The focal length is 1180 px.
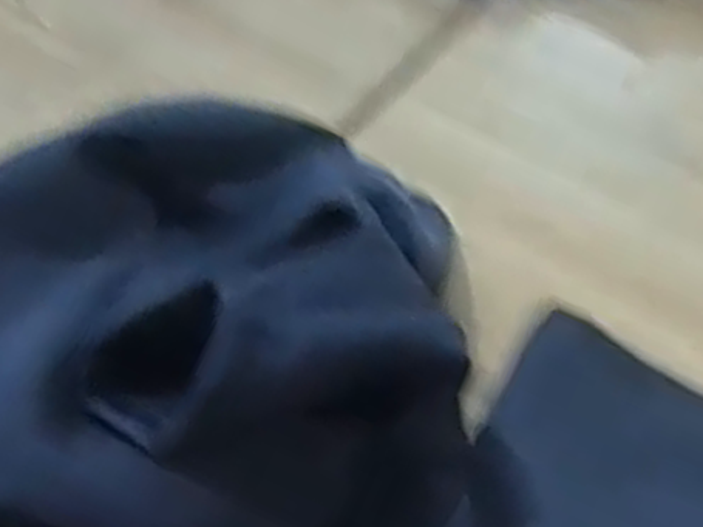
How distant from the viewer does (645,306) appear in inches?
21.13

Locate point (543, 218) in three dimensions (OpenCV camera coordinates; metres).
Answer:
(0.094, -0.022, 0.572)

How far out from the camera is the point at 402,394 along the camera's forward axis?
16.57 inches

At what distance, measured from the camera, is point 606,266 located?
21.73 inches

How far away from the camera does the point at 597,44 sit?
65.3cm

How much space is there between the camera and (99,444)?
0.393m

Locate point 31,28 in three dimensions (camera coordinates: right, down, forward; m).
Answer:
(-0.170, -0.126, 0.652)

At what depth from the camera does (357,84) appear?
631mm

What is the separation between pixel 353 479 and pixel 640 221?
229 mm

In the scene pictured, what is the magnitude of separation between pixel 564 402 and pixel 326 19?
0.882ft

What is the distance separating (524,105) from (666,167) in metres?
0.084

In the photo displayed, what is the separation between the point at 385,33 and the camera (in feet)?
2.133

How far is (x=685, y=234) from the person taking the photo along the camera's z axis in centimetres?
57.2

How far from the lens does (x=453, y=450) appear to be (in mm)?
443

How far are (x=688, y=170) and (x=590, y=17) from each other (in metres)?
0.117

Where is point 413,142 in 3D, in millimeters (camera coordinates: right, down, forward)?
(33, -62, 605)

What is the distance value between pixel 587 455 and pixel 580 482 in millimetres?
14

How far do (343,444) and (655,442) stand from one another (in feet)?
0.478
